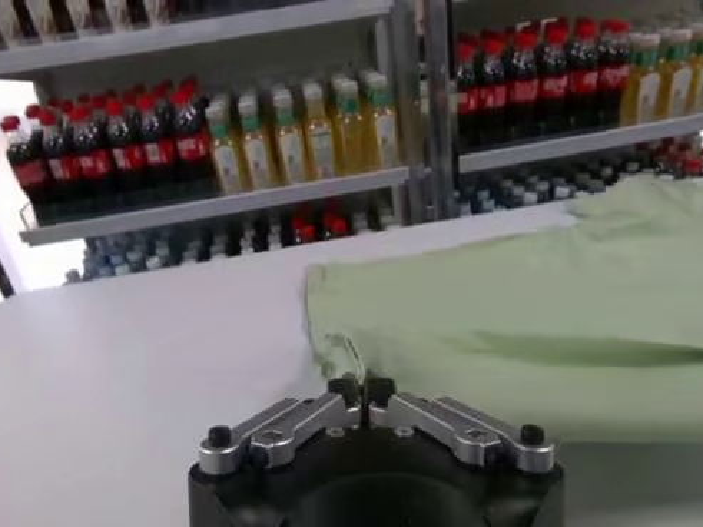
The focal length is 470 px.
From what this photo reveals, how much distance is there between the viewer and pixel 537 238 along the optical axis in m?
0.51

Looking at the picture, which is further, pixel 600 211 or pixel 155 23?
pixel 155 23

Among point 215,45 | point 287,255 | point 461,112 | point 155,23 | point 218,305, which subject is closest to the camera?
point 218,305

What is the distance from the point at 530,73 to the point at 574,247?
729 mm

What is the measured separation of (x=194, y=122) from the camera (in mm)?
1000

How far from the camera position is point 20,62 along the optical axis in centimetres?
90.4

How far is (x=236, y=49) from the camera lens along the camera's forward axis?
1.24 m

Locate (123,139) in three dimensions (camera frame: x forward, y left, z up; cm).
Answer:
(98.8, 48.7, 26.4)

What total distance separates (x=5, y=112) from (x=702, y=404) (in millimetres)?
1808

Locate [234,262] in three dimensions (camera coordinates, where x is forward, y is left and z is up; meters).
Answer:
(0.553, 0.139, 0.001)

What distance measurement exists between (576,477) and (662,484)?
41 millimetres

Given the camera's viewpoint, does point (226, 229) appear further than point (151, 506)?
Yes

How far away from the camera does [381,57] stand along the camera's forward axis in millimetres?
1302

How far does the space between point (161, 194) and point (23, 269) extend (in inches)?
39.16

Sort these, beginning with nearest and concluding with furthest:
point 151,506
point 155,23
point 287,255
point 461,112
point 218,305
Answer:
point 151,506 → point 218,305 → point 287,255 → point 155,23 → point 461,112

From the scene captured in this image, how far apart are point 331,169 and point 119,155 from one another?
0.46 metres

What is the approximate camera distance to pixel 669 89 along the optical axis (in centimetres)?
112.2

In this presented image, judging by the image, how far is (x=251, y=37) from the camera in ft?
4.05

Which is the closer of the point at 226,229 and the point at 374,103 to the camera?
the point at 374,103

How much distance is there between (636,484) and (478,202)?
3.494 feet

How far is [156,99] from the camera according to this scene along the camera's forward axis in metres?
1.03

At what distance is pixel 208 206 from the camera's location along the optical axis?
1.05 metres

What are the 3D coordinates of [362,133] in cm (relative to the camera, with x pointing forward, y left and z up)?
(107.1, -2.4, 29.1)
